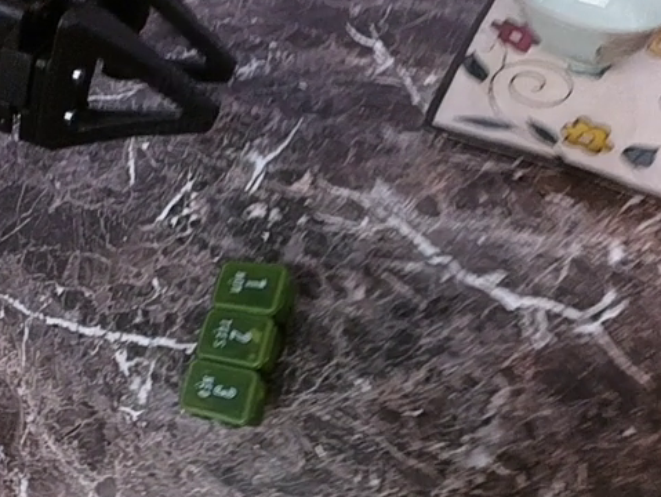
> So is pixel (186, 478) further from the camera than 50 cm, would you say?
No
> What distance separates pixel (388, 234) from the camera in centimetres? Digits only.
27.5
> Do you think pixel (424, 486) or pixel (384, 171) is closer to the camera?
pixel (424, 486)
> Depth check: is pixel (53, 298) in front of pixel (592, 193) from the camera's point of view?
No
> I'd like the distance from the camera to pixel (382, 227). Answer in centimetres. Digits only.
27.8
